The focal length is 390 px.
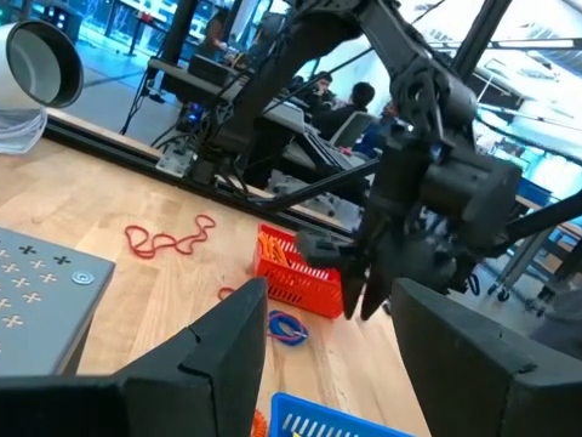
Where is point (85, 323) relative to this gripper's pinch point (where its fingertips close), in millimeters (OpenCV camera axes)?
(-104, 27, 66)

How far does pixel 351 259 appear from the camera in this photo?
16.09 inches

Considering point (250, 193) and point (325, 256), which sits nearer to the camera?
point (325, 256)

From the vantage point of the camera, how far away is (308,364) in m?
0.430

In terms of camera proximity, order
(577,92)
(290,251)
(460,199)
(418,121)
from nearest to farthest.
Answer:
(460,199) < (418,121) < (290,251) < (577,92)

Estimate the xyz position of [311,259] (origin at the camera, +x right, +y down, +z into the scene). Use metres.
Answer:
(0.020, 0.040, 0.388)

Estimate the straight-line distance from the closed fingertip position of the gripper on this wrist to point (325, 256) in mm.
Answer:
286

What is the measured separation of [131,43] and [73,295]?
4592mm

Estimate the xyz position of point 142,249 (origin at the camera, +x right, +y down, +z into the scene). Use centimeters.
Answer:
(-18.7, 3.9, 49.5)

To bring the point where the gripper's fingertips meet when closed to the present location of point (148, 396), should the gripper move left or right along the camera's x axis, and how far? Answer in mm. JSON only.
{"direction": "left", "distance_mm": 25}

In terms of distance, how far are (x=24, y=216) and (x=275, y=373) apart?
0.335m

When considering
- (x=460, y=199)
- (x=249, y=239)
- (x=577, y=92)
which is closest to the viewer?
(x=460, y=199)

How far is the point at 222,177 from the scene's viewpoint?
0.785 m

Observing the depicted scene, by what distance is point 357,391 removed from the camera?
1.389 feet

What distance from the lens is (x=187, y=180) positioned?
73.2cm

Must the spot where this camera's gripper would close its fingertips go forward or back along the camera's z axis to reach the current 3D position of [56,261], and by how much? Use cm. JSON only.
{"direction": "forward", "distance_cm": 8.5}

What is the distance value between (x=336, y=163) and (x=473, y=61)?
47.3cm

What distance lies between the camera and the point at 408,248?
0.376m

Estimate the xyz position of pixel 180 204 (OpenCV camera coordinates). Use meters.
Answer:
(-0.187, -0.023, 0.666)

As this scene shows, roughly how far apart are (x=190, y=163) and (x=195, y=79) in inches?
17.71

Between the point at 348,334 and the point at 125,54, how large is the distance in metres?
4.422

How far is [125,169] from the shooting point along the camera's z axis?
0.699 metres

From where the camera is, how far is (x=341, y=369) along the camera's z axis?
44.7 centimetres

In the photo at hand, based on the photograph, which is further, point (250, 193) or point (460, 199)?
point (250, 193)

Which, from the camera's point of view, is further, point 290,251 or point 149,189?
point 149,189

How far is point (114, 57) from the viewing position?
4.076 metres

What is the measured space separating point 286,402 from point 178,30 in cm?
110.3
